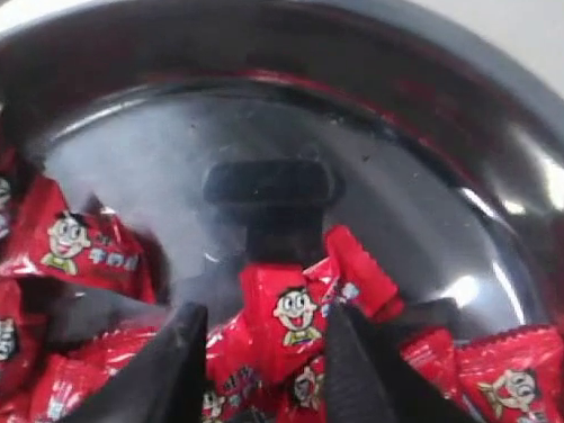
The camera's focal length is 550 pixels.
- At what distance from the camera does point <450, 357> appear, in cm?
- Maybe 15.2 cm.
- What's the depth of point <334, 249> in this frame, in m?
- Depth: 0.157 m.
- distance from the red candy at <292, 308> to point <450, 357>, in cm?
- About 4.5 cm, straight-line.
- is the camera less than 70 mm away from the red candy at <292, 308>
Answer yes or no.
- No.
